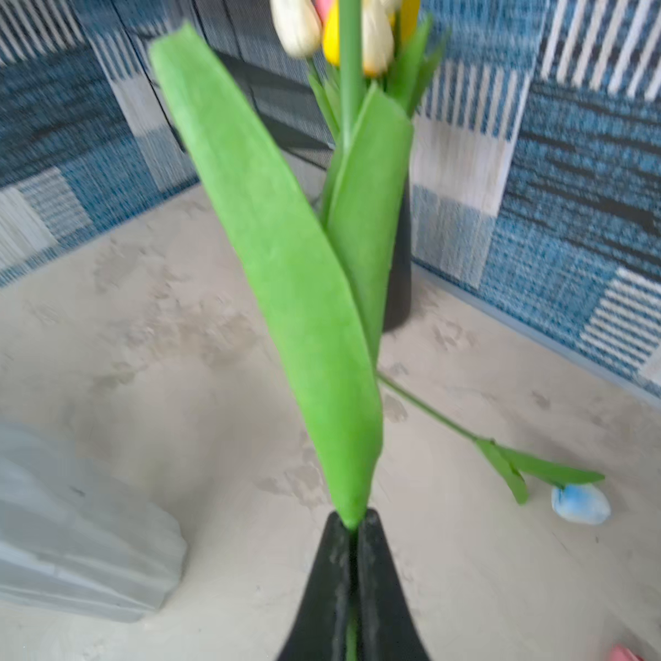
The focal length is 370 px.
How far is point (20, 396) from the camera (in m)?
0.475
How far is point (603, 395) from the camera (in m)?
0.413
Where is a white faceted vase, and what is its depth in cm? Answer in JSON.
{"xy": [3, 519], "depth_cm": 18.9}
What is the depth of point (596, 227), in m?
0.385
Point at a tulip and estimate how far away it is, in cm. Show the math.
Pixel: (297, 21)
Opposite edges: (275, 29), (320, 29)
Span in pixels = 320 − 275 = 45 px
Physical span ≈ 3.4 cm
Distance = focal length × physical span / span in pixels = 370 × 3.4 / 45 = 28.0 cm
